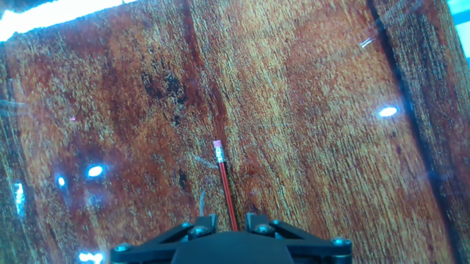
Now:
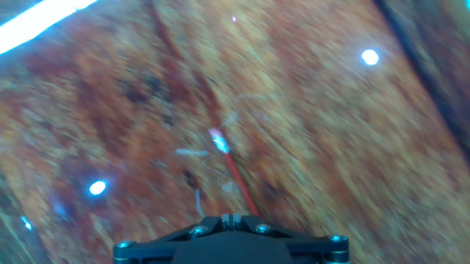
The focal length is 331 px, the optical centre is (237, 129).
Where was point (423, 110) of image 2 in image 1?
[412, 170]
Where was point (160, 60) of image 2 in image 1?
[182, 63]
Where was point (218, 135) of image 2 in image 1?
[218, 146]
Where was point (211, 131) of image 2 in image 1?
[213, 140]
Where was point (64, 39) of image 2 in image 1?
[105, 26]
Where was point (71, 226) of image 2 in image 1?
[64, 194]
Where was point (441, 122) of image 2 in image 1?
[427, 186]
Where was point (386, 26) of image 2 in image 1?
[395, 85]
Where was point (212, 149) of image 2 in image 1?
[210, 157]
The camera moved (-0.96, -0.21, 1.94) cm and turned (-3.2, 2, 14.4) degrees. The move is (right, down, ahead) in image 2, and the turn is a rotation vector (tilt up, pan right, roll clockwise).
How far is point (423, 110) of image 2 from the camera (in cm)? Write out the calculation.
Same point in image 1: (412, 170)
Lens distortion: small
Without the rotation = (412, 170) rotated by (3.2, -2, -14.4) degrees = (400, 109)
Parallax in x = 400 - 423 = -23 px
Pixels from centre = 400 - 237 = 163 px
Depth = (focal length · move right - pixels from centre · move ahead) / parallax = (331 · (-0.96) - 163 · 1.94) / (-23) = (-317.76 - 316.22) / (-23) = -633.98 / (-23) = 27.6 cm
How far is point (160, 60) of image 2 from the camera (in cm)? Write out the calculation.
Same point in image 1: (182, 63)
Lens distortion: small
Without the rotation = (182, 63) rotated by (3.2, -2, -14.4) degrees = (152, 61)
Parallax in x = 152 - 160 = -8 px, too small to triangulate
Depth ≈ 28.2 cm
